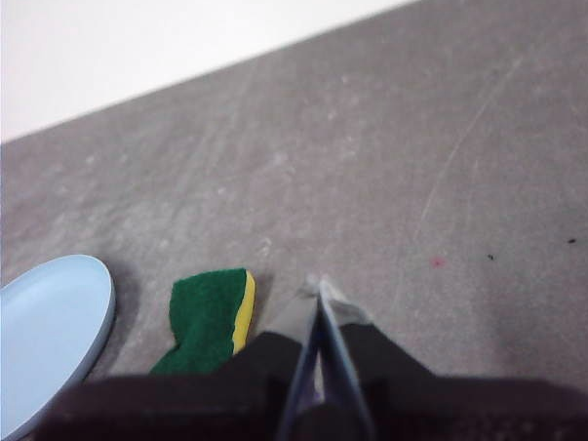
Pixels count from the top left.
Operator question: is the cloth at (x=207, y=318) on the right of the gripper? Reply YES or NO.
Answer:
NO
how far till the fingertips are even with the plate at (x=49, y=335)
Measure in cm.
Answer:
24.1
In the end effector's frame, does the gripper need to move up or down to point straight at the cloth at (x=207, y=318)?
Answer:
down
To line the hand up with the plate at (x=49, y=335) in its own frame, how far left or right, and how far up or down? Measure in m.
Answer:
0.256 to the left, 0.193 down
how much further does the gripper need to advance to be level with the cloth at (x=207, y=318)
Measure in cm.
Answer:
16.9
